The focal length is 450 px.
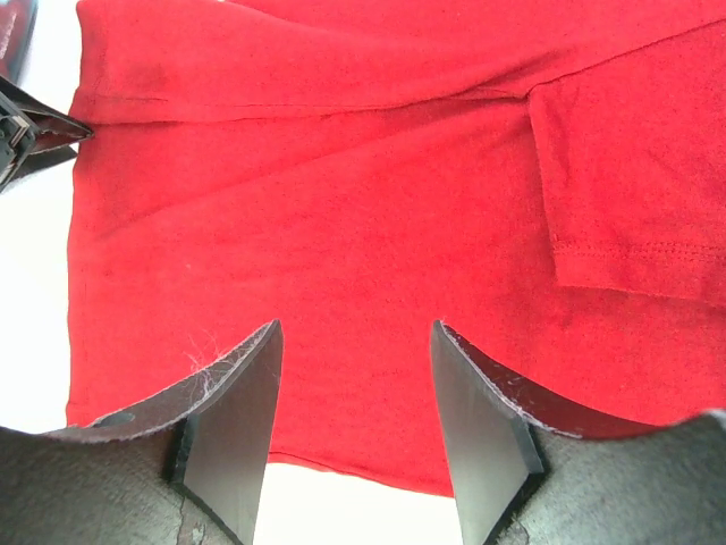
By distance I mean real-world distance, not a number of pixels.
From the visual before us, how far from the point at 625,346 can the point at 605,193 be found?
0.256ft

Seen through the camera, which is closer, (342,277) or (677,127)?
(677,127)

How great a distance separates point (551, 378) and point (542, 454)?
7.66 inches

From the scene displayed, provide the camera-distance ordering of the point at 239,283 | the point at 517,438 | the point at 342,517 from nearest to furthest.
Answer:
the point at 517,438, the point at 342,517, the point at 239,283

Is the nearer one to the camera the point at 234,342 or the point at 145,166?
the point at 234,342

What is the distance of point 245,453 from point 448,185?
0.653ft

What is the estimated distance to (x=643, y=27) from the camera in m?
0.223

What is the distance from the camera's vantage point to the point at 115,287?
381mm

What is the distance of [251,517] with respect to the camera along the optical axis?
108mm

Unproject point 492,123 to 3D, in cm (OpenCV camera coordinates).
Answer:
(7.5, -8.6, 25.2)

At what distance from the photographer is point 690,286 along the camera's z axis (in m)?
0.209

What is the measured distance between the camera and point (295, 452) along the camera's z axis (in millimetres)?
300

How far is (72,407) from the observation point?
1.305 ft

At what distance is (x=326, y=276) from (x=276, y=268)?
1.61 inches

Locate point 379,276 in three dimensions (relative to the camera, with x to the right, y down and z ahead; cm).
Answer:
(1.1, 0.2, 27.5)

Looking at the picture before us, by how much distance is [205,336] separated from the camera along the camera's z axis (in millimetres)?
337

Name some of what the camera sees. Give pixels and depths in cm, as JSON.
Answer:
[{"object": "flat cloth", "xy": [340, 169], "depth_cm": 28.7}]

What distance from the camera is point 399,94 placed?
0.275 m
